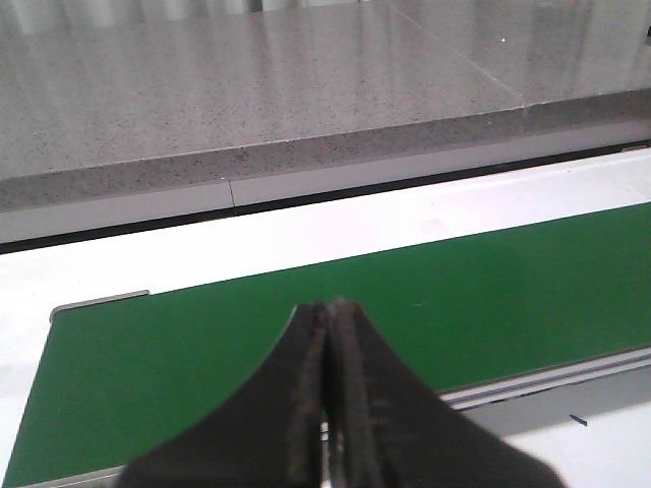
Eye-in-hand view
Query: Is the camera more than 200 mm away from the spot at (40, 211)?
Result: Yes
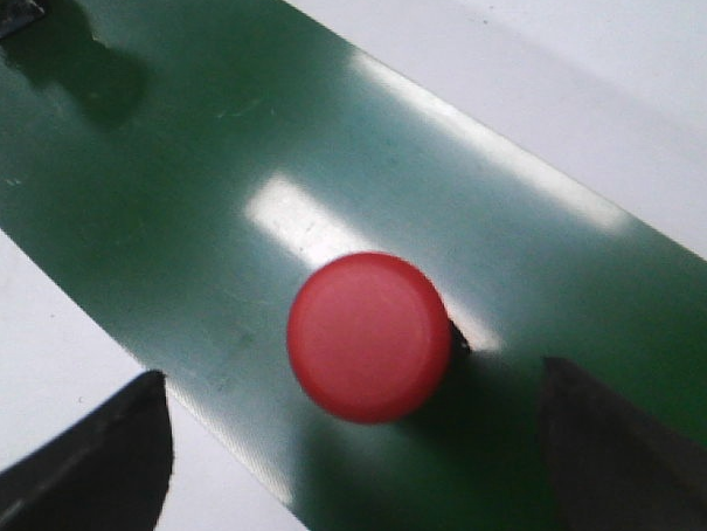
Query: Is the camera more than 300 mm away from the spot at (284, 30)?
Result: No
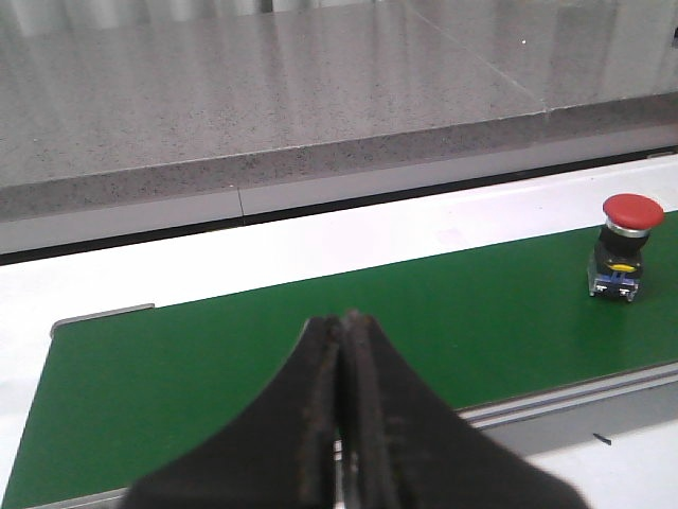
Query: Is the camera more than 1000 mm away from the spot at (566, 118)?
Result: No
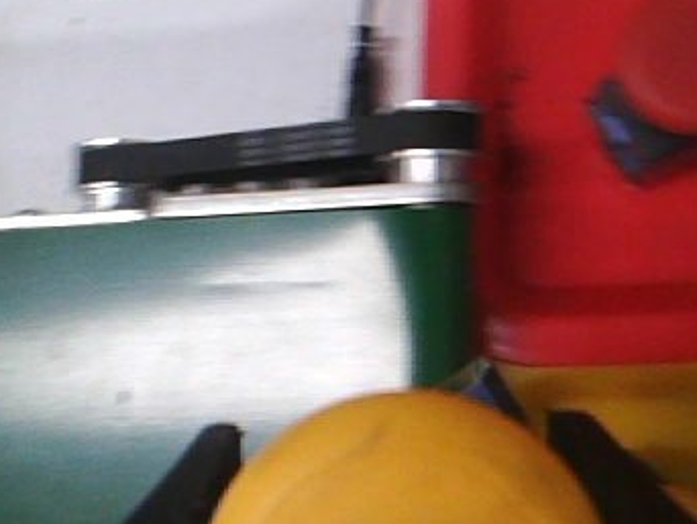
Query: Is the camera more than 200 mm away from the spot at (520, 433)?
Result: No
